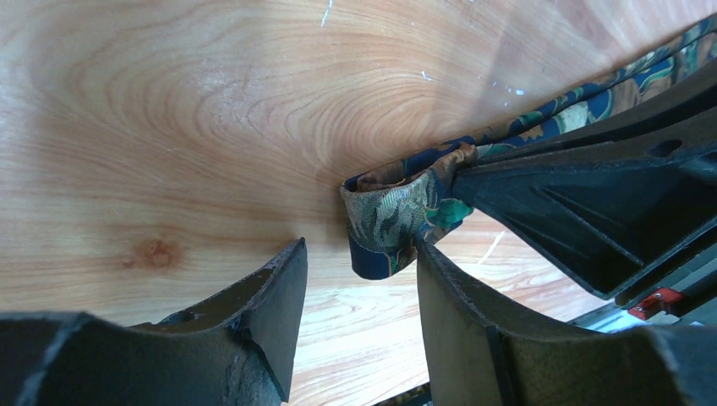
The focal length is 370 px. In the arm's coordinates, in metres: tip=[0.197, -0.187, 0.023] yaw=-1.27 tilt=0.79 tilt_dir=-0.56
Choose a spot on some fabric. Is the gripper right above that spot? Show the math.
Fabric: pixel (404, 207)
Where the gripper would land: (361, 249)
Error right in the picture ≈ 0.015 m
Error up in the picture ≈ 0.018 m
Picture right, in the arm's axes = (cos(yaw), sin(yaw)) = (cos(-1.27), sin(-1.27)) = (0.296, -0.955)
Picture up, in the arm's axes = (-sin(yaw), cos(yaw)) = (0.955, 0.296)
Move = error right * picture right + error up * picture up = 0.015 * (0.296, -0.955) + 0.018 * (0.955, 0.296) = (0.022, -0.009) m
New position = tip + move = (0.197, -0.187) + (0.022, -0.009) = (0.219, -0.196) m
Distance to move = sqrt(0.022^2 + (-0.009)^2) = 0.024 m
Lined up (within 0.02 m)? 0.024 >= 0.02, so no
